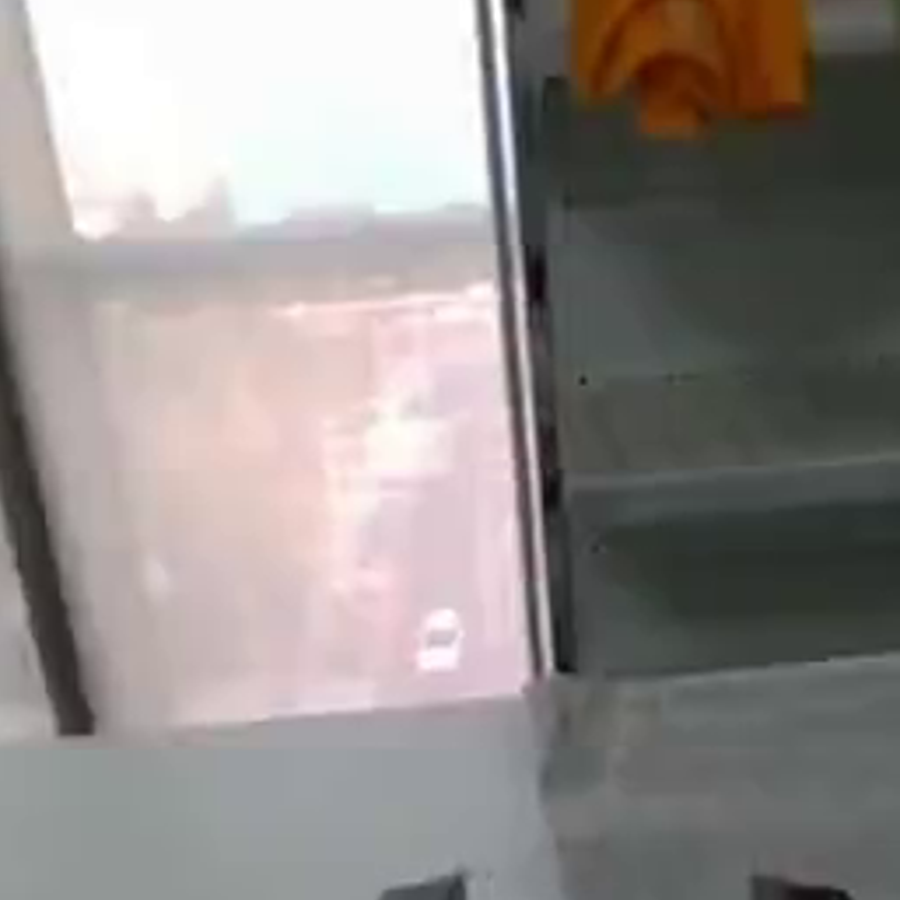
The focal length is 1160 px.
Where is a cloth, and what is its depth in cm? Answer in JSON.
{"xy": [688, 29], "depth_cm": 85.9}
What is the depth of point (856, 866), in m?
0.351
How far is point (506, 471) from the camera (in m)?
1.578
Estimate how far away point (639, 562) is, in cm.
138.9
